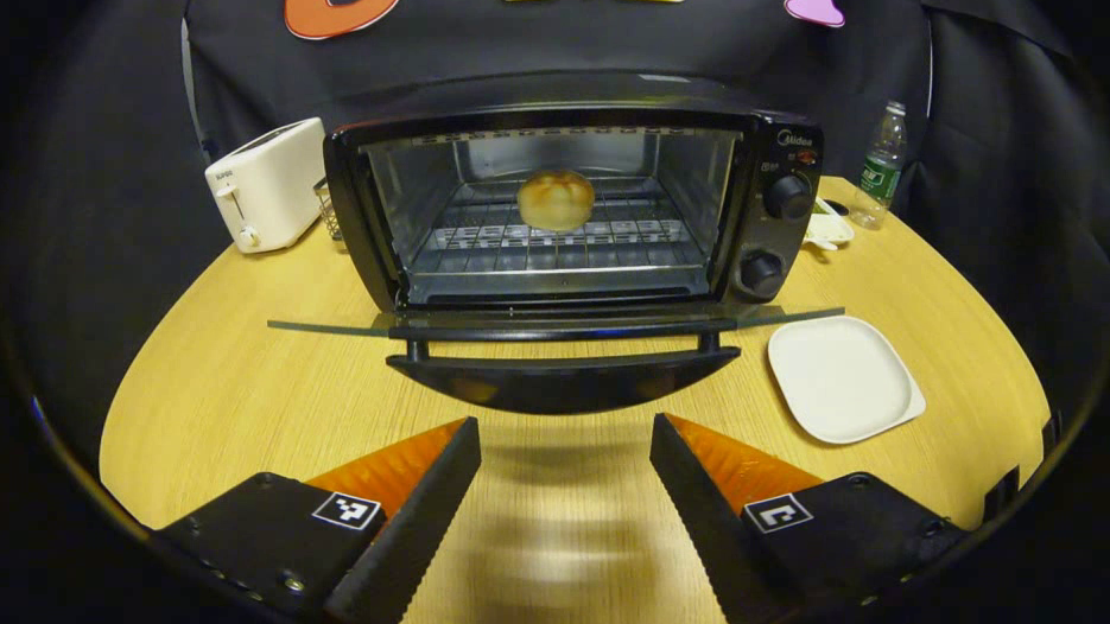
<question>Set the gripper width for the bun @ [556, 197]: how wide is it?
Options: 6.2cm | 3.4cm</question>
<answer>6.2cm</answer>
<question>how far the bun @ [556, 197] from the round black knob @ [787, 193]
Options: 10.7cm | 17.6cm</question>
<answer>17.6cm</answer>
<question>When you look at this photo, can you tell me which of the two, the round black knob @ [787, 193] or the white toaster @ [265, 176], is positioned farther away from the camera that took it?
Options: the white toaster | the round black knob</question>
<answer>the white toaster</answer>
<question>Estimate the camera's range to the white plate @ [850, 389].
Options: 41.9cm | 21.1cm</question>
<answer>21.1cm</answer>
